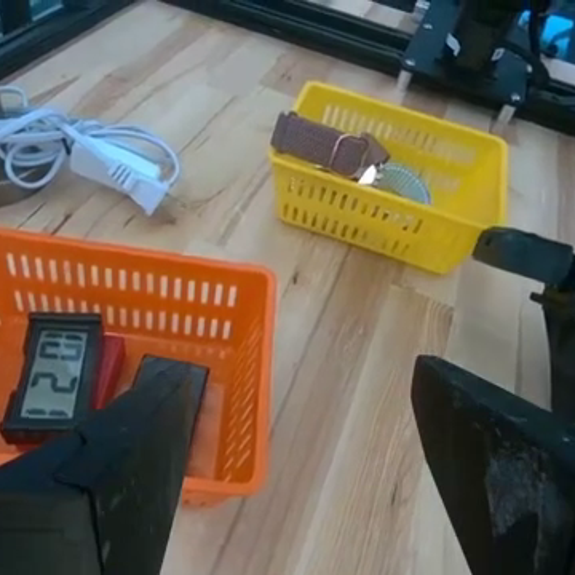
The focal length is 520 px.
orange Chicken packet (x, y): Not found.
pixel of the brown strap: [326, 146]
